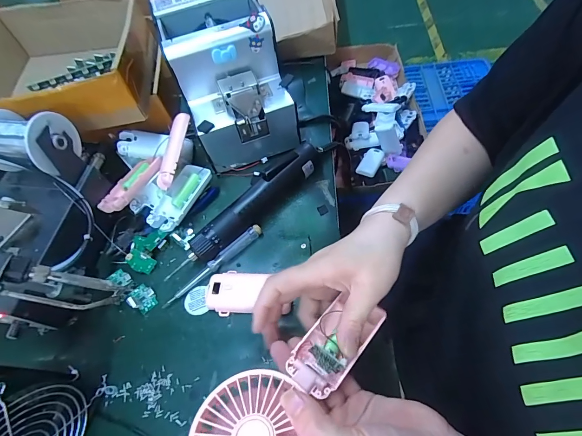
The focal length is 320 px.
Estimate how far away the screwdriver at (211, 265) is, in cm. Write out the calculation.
Edges: (164, 308), (260, 227)
Physical size across the view: about 14.7 cm
Size in pixels = sqrt((260 - 164)^2 + (308 - 227)^2) = 126 px
Distance = focal length * physical size / size in pixels = 320 * 14.7 / 126 = 37.3 cm
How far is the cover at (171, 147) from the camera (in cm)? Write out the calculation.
Edges: (183, 113), (162, 189)
Physical size across the view: about 9.8 cm
Size in pixels = sqrt((183 - 162)^2 + (189 - 113)^2) = 79 px
Distance = focal length * physical size / size in pixels = 320 * 9.8 / 79 = 39.7 cm
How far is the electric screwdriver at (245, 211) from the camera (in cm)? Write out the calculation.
Edges: (195, 261), (313, 145)
Physical size across the view: about 20.3 cm
Size in pixels = sqrt((313 - 195)^2 + (261 - 145)^2) = 165 px
Distance = focal length * physical size / size in pixels = 320 * 20.3 / 165 = 39.4 cm
